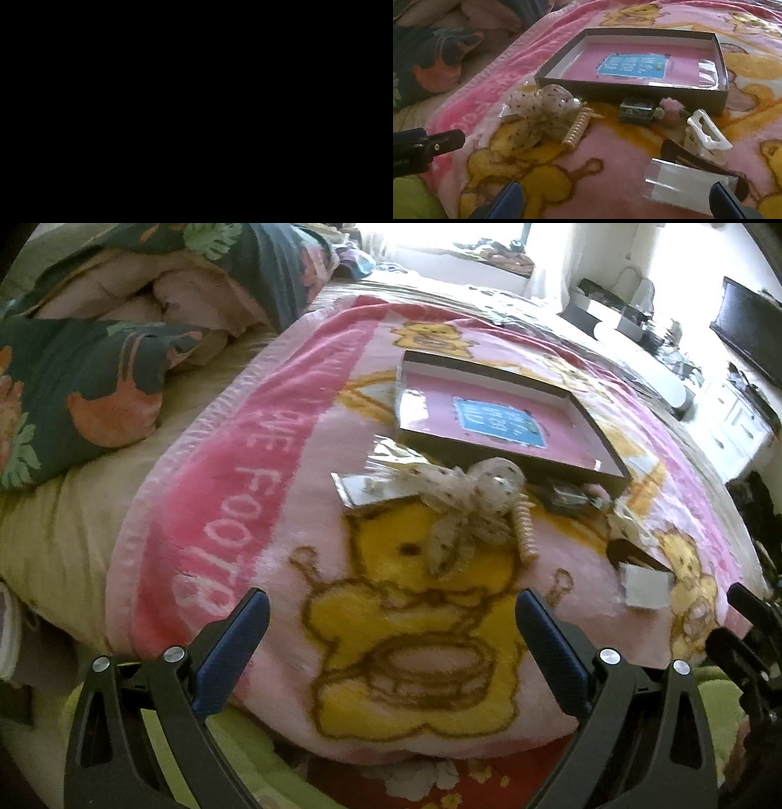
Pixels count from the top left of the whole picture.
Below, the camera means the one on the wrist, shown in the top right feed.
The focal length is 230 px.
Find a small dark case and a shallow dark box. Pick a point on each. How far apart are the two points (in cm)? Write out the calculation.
Small dark case: at (635, 109), depth ≈ 29.2 cm
Shallow dark box: at (633, 90), depth ≈ 31.5 cm
Offset in the image plane ≈ 2.7 cm
Depth offset = 31.5 − 29.2 = 2.3 cm
Straight-line distance = √(offset in the image plane² + depth offset²) = √(2.7² + 2.3²) = 3.5 cm
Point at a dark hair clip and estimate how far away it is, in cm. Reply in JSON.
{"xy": [678, 153], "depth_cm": 22.9}
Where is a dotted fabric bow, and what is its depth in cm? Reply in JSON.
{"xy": [540, 109], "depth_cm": 29.2}
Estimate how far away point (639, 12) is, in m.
0.676
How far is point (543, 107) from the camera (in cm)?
29.3
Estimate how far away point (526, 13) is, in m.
0.602
